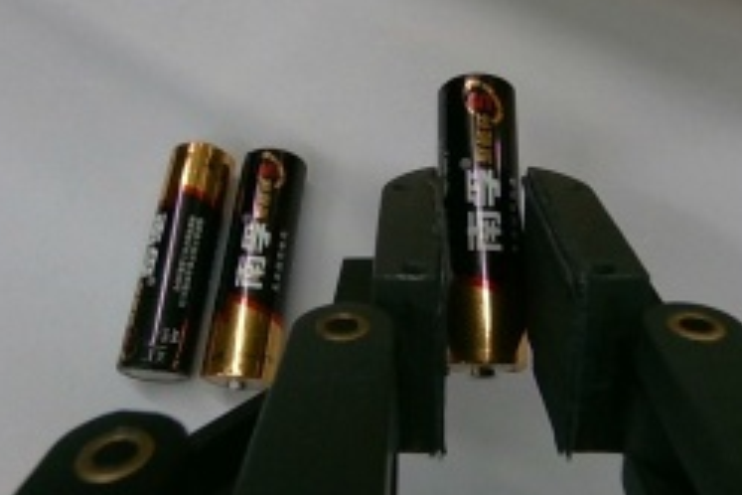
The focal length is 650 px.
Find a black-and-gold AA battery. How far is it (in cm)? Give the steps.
Location: (159, 341)
Edge pixels: (150, 380), (206, 145)
Size in the image = √((206 − 150)² + (380 − 145)²) = 242 px
Actual size ≈ 4.9 cm
Distance = focal length × actual size / size in the image = 650 × 4.9 / 242 = 13.2 cm
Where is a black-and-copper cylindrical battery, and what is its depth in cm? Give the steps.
Location: (245, 320)
Edge pixels: (237, 387), (277, 152)
Size in the image = √((277 − 237)² + (387 − 152)²) = 238 px
Actual size ≈ 4.8 cm
Distance = focal length × actual size / size in the image = 650 × 4.8 / 238 = 13.1 cm
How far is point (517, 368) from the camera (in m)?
0.09
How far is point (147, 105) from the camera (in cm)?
16.0
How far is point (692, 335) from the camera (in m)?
0.07
